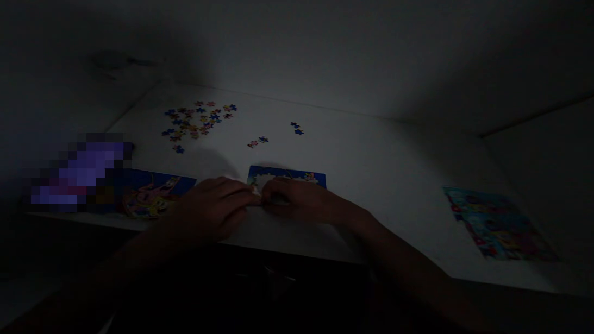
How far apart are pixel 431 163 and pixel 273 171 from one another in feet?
1.225

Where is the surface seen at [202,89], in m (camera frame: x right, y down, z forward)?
(-0.229, -0.255, 0.373)

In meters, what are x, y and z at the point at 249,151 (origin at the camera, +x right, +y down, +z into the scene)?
(-0.098, -0.043, 0.337)

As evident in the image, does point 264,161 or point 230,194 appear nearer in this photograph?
point 230,194

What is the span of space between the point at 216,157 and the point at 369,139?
0.351 meters

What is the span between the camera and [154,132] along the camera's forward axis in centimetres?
29.3

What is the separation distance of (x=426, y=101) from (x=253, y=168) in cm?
44.7

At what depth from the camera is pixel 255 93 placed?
0.402 m

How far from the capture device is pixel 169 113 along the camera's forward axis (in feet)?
1.076

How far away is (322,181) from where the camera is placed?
1.155 feet

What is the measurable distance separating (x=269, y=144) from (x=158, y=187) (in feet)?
0.771

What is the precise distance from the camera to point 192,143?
306mm

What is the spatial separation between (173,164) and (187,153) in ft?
0.129

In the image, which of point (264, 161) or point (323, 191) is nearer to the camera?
point (323, 191)

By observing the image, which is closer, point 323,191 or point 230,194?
point 230,194

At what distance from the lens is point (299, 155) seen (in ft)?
1.221

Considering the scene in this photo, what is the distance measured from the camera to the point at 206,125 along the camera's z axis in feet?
1.113

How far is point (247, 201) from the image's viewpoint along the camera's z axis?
0.658 ft

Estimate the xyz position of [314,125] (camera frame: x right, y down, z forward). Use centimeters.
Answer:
(4.0, -13.3, 42.1)

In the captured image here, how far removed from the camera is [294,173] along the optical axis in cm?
34.2

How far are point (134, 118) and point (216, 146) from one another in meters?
0.197
